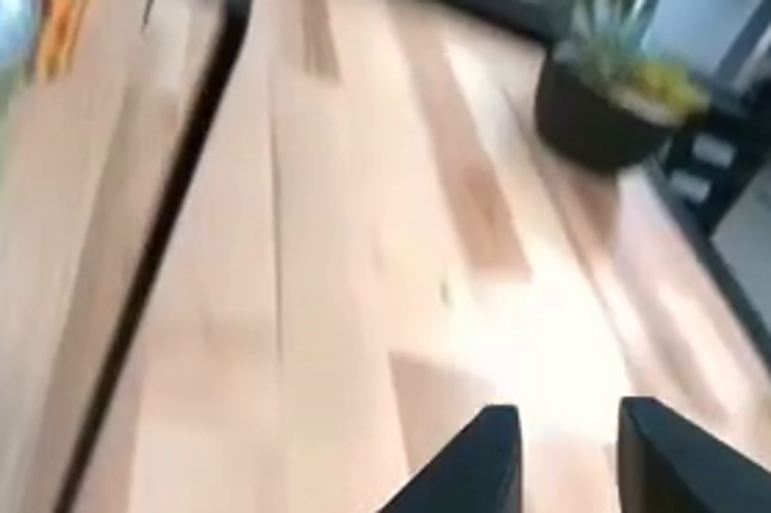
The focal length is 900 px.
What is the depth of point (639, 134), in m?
0.57
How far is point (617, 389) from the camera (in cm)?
40.3
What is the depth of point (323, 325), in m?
0.34
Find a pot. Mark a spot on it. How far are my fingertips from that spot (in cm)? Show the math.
Where the fingertips would meet: pixel (566, 440), depth ≈ 11.0 cm
Pot: pixel (600, 134), depth ≈ 57.0 cm
Ahead = object depth - fingertip depth = 57.0 - 11.0 = 46.0 cm
Right of the fingertips ≈ 6.4 cm
Down from the fingertips ≈ -11.4 cm
Total distance = √(ahead² + right² + down²) = √(46.0² + 6.4² + (-11.4)²) = 47.8 cm
